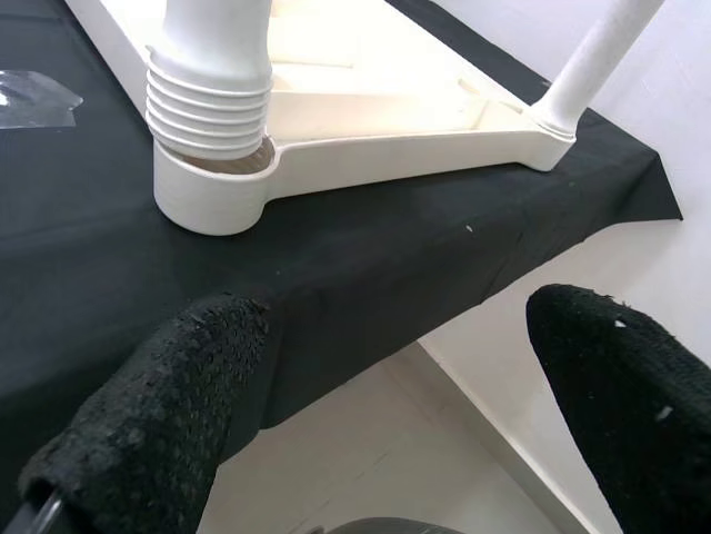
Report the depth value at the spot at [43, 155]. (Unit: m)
0.216 meters
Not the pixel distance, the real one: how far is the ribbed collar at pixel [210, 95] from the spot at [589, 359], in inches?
6.4 inches
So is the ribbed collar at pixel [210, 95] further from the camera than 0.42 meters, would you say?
No
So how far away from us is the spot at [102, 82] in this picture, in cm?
27.5 centimeters
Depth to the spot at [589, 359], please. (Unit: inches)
3.1 inches
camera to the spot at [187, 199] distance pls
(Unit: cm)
20.6 centimeters
